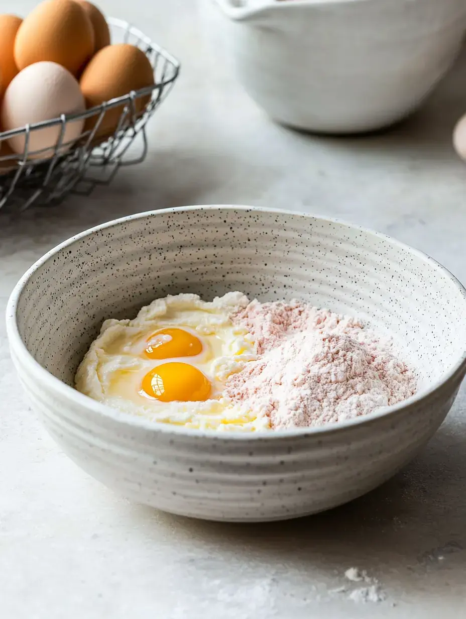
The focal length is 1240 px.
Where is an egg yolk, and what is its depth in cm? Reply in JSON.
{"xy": [176, 383], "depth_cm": 62.1}
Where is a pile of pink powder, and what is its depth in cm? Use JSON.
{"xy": [315, 368], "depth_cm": 59.1}
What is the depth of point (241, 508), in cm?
53.6
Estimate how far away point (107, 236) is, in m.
0.68
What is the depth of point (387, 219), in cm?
89.3
